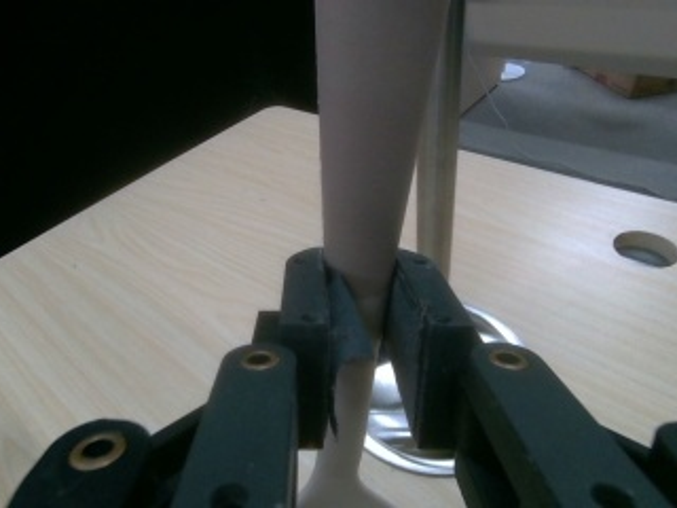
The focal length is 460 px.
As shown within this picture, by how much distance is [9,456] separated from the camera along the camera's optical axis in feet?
1.036

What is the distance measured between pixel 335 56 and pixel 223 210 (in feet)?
1.562

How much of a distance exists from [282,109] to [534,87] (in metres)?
2.012

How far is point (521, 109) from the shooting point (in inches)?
85.60

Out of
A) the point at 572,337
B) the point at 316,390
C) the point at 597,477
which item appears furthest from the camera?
the point at 572,337

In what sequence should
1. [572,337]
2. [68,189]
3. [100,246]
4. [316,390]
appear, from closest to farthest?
[316,390] < [572,337] < [100,246] < [68,189]

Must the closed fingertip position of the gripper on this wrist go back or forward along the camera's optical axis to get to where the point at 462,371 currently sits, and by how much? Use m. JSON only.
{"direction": "back", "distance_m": 0.036}

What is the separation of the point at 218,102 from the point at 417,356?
1.365 meters

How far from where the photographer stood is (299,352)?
75 millimetres

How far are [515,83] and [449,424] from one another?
262.3cm

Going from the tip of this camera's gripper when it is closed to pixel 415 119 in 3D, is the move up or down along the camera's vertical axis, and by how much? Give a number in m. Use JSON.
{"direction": "up", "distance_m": 0.026}

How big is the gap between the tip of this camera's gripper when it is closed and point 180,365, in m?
0.292

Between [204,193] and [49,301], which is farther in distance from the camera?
[204,193]

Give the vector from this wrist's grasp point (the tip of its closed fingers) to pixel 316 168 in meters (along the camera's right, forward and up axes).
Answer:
(-0.031, 0.457, 0.112)

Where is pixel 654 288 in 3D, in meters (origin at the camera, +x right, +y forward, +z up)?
(0.254, 0.383, -0.028)

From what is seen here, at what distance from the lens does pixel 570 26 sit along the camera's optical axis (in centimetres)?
155.2

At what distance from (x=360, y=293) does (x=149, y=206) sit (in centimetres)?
50.7

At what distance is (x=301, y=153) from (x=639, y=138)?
1815 millimetres

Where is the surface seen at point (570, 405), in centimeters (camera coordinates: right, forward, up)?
(3.0, 6.2, -2.0)

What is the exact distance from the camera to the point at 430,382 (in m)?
0.078

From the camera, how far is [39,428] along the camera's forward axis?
330 mm

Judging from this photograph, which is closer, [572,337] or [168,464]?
[168,464]

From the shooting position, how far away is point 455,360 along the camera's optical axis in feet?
0.253

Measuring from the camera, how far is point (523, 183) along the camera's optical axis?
1.676 feet

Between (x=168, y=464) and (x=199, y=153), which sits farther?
(x=199, y=153)

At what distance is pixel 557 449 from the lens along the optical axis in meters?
0.054

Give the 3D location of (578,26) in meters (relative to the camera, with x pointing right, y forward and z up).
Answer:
(0.782, 1.539, 0.744)
